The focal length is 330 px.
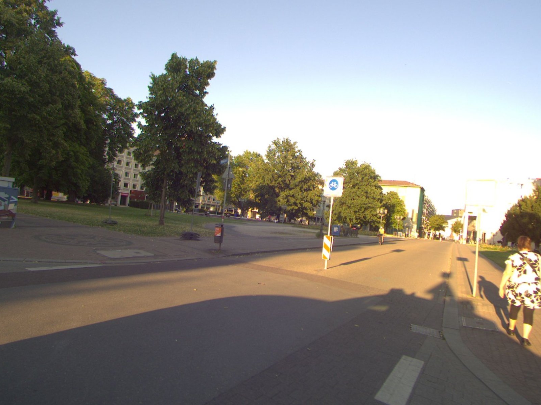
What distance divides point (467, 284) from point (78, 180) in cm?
3313

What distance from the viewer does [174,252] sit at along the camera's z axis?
11327 millimetres

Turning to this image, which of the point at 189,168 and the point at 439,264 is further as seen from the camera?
the point at 439,264

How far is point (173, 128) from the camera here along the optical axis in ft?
62.2

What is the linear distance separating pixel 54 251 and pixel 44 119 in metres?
16.1

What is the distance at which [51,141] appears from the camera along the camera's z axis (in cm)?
2239

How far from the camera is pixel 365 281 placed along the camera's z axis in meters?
9.75

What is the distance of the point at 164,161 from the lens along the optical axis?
17.6 m

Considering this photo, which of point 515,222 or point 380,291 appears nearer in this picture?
point 380,291

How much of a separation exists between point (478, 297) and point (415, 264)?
26.2ft

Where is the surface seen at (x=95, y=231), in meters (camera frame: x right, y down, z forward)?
(-7.57, 1.21, 14.22)

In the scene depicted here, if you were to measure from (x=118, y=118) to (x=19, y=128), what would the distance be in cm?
3371

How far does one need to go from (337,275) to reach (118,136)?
4586 cm

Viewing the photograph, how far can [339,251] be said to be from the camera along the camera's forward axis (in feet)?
65.9

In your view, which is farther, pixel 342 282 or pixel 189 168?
pixel 189 168

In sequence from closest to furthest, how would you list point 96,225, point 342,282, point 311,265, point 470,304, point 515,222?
point 470,304
point 342,282
point 311,265
point 96,225
point 515,222

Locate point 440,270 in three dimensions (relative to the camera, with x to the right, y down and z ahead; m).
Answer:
(8.02, 3.09, 15.87)

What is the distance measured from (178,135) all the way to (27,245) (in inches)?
399

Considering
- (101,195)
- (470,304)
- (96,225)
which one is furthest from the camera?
(101,195)

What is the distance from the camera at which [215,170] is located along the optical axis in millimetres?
18606

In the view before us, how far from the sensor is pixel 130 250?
10.4 m

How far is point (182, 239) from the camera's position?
14.8 metres

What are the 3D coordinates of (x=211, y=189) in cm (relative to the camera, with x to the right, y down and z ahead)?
(-334, -72, 1869)
